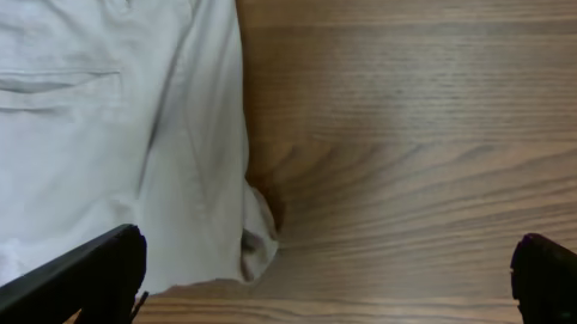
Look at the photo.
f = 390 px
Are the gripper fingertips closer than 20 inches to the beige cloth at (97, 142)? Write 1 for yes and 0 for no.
1

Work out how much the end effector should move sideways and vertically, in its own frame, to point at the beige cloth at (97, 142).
left by 7.1 inches and down by 3.3 inches

